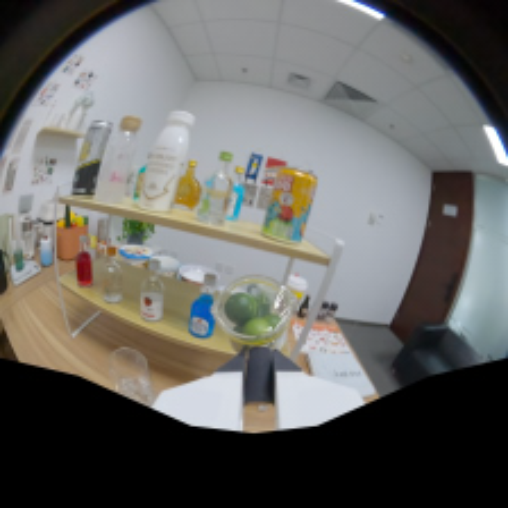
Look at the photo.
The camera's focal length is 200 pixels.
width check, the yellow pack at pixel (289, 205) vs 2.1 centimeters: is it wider Yep.
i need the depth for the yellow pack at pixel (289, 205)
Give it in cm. 22.6
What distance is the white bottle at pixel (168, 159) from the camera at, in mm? 216
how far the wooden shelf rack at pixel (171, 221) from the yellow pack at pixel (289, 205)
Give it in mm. 141
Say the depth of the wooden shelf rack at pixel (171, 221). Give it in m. 0.218
